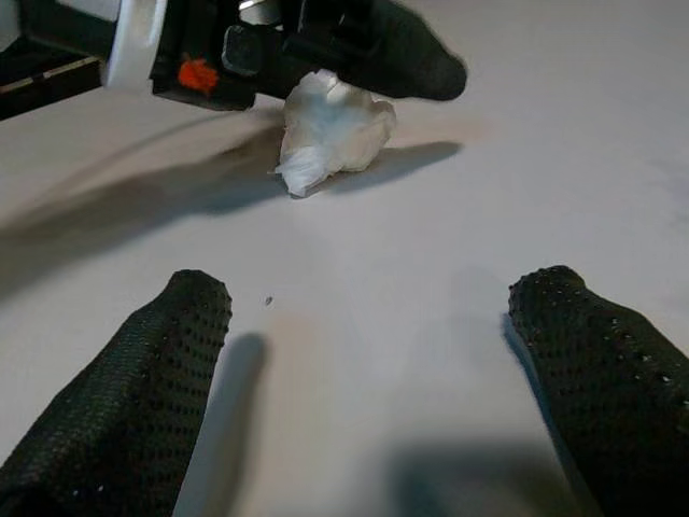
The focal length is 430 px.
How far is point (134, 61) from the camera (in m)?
0.137
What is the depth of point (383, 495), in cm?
7.9
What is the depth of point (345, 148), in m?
0.173
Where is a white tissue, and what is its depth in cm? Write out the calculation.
Position in the image: (338, 129)
Edges: (299, 196), (353, 87)
Size in the image = √((353 - 299)² + (196 - 87)²) = 122 px
Actual size ≈ 4.7 cm
Distance from the camera = focal length × actual size / size in the image = 430 × 4.7 / 122 = 16.6 cm
